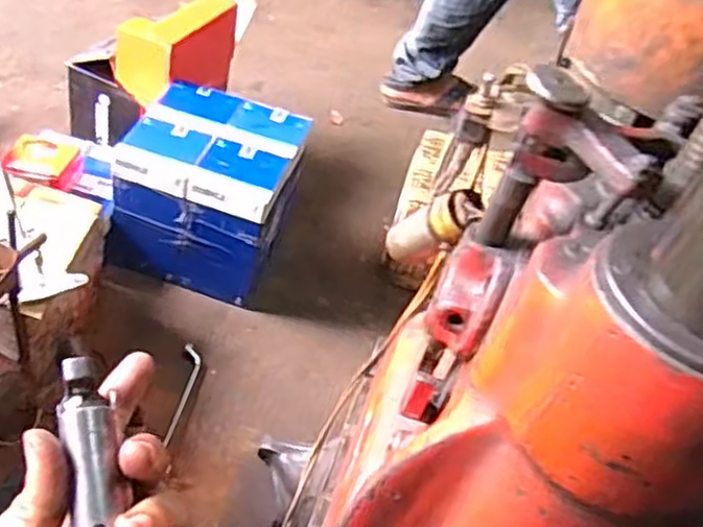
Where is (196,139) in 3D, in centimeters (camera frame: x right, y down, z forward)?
(-23.3, -18.3, 108.2)

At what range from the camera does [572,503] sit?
362mm

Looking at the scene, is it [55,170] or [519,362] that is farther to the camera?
[55,170]

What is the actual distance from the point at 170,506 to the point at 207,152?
2.783 feet

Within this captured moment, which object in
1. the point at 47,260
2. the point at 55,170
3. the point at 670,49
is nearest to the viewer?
the point at 670,49

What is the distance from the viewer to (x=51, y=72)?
1.563 m

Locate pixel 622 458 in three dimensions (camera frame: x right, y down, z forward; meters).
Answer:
(0.104, 0.080, 0.328)

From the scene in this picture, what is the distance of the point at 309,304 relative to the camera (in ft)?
4.171

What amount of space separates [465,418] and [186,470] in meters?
0.614

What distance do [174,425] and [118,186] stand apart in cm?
35.7

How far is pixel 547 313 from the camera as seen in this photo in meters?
0.351

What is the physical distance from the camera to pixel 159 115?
110.6 cm

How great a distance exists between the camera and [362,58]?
5.868 ft

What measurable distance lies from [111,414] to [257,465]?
2.341ft

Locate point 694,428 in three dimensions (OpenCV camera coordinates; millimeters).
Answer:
(122, 62, 308)

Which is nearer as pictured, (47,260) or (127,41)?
(47,260)

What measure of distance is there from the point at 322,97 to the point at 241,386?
813 millimetres

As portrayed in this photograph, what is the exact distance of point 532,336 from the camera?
14.19 inches

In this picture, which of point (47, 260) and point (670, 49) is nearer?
point (670, 49)

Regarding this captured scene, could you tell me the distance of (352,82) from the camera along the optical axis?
5.601 ft

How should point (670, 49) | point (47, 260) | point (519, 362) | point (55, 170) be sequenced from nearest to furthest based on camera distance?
point (519, 362) < point (670, 49) < point (47, 260) < point (55, 170)

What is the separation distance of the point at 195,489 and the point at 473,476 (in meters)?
0.596

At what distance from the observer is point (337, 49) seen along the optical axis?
5.913 ft
